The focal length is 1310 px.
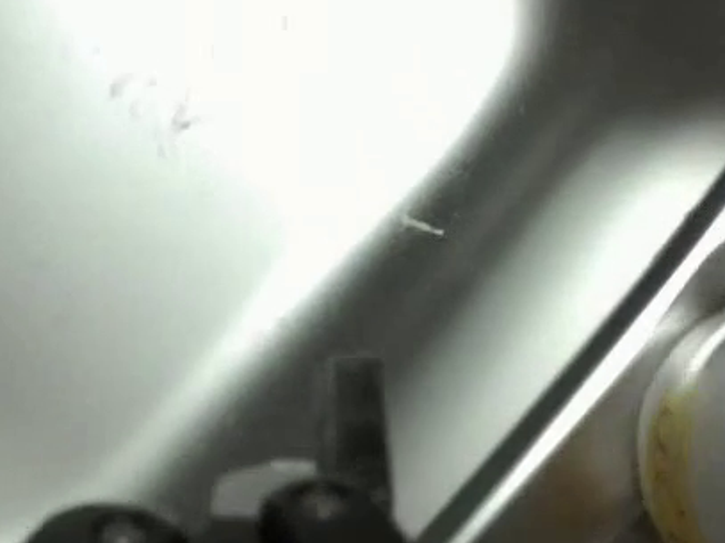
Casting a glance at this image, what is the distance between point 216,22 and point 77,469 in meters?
0.14

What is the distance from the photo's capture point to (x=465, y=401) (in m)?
0.33

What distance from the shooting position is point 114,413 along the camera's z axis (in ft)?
1.23

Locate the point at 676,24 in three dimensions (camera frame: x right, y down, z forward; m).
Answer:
(0.085, -0.067, 0.363)

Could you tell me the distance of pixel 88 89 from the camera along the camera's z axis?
37.6cm

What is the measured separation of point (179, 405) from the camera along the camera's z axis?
1.241ft

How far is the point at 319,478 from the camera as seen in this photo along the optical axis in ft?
0.42

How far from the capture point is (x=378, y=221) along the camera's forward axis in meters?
0.39

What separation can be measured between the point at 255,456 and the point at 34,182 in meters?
0.10

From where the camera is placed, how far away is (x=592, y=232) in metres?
0.36

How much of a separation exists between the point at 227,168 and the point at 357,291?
52mm

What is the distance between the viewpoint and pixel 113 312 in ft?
1.24

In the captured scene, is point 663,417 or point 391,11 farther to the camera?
point 391,11

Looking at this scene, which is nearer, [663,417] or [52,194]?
[663,417]

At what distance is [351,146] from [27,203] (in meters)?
0.10

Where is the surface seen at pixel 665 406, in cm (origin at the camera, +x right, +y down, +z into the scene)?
(5.2, 2.4, 22.9)

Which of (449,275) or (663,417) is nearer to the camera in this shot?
(663,417)

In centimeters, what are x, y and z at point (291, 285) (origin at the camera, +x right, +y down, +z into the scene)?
(-2.1, 0.4, 38.4)

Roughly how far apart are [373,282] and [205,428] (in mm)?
65

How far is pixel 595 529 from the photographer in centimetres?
25.2

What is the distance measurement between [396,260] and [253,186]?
0.05 m
